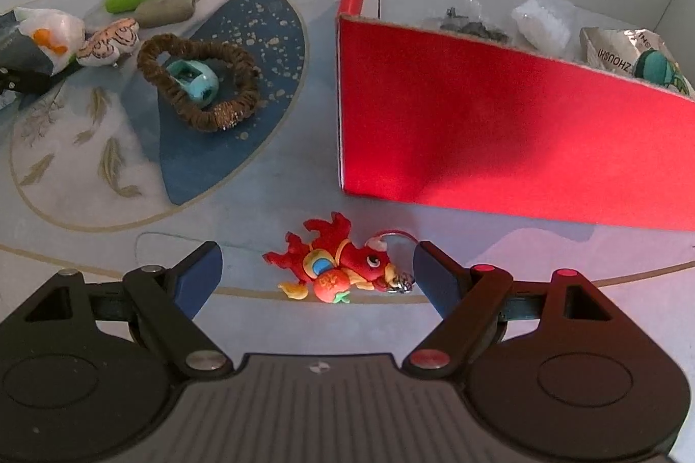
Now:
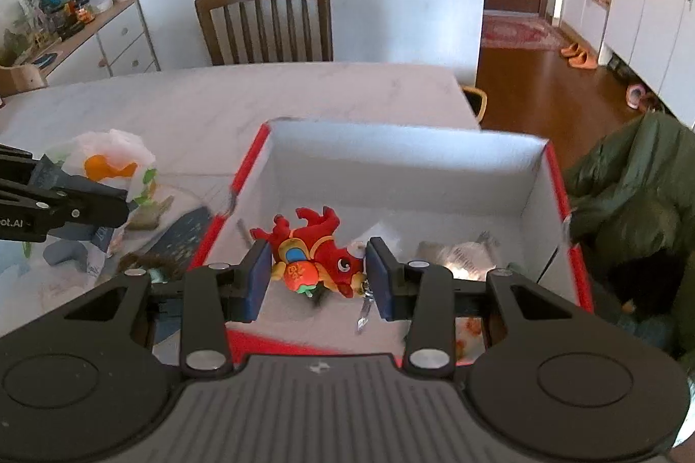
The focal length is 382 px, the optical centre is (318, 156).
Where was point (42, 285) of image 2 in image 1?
[10, 135]
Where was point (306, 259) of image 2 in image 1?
moved
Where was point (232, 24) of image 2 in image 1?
out of view
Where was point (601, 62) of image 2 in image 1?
out of view
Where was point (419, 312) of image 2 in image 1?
on the gripper
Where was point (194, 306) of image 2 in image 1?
on the gripper
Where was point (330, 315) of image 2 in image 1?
hidden
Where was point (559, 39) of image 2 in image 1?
out of view
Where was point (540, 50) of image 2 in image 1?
out of view
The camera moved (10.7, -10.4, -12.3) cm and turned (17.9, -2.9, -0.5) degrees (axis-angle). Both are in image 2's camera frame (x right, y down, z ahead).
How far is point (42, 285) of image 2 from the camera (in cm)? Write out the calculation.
Match in image 1: (10, 135)
Lens distortion: too large to triangulate
Estimated depth ≈ 35.9 cm
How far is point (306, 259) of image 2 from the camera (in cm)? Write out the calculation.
Match in image 1: it moved, so can't triangulate
Estimated depth ≈ 13.5 cm
